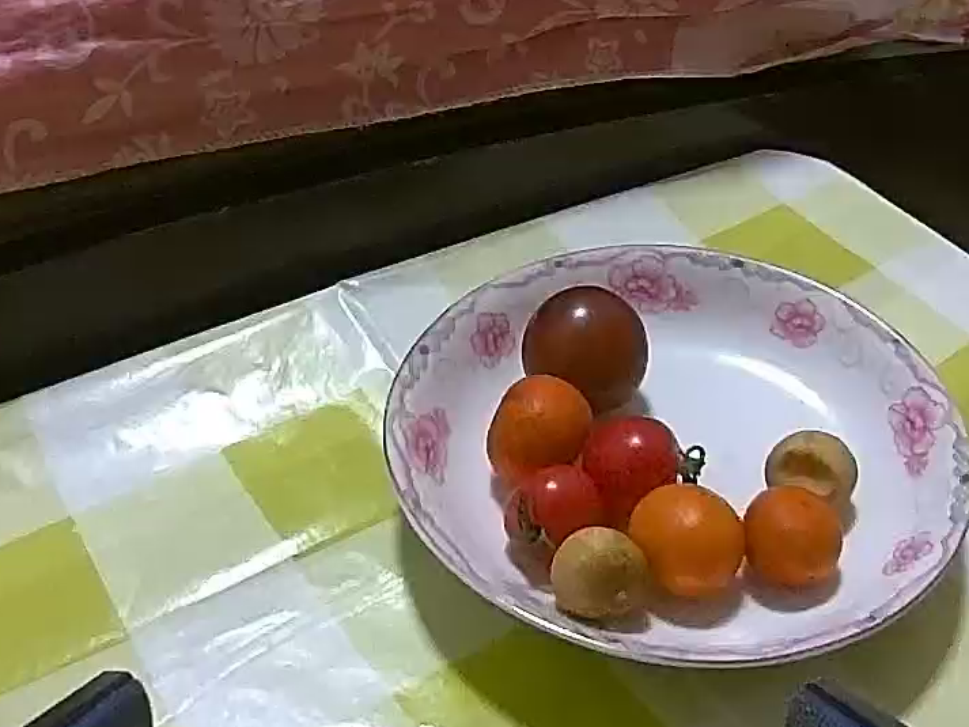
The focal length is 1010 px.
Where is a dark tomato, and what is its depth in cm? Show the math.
Pixel: (585, 341)
Edges: (536, 311), (643, 375)
Size in pixels = √((643 − 536)² + (375 − 311)²) = 125 px
Physical size ≈ 4.1 cm
Depth = focal length × physical size ÷ size in pixels = 1010 × 4.1 ÷ 125 = 33.1 cm
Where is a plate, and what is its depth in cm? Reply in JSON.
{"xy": [935, 522], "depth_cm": 27.4}
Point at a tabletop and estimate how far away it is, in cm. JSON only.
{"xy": [242, 583], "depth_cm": 29.7}
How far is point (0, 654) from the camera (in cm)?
27.4
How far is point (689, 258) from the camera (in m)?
0.362
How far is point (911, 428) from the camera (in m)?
0.309
